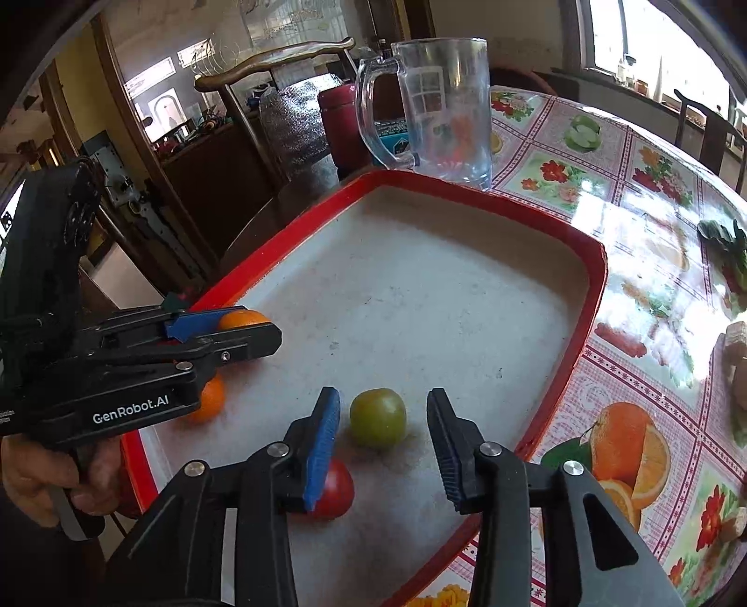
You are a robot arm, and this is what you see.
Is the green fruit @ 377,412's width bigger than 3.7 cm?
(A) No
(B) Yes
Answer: (A) No
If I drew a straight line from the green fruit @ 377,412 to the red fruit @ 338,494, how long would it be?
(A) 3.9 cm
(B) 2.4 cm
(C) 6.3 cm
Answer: (A) 3.9 cm
